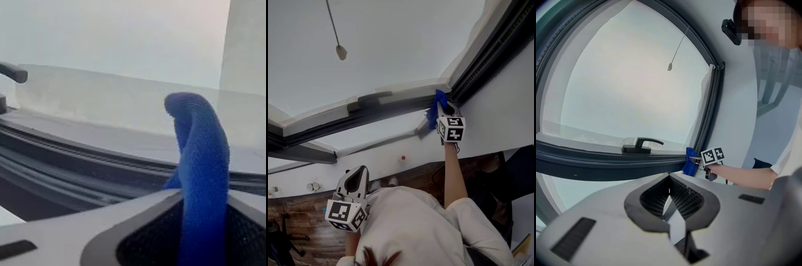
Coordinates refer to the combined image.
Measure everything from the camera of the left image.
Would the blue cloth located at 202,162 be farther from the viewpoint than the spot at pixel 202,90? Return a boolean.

False

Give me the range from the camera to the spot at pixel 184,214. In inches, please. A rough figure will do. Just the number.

3

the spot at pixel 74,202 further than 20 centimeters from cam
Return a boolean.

False

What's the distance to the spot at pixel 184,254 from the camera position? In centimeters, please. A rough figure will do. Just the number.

8

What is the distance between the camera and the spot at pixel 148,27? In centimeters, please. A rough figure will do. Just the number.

15

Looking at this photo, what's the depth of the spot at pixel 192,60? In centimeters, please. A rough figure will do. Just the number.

15

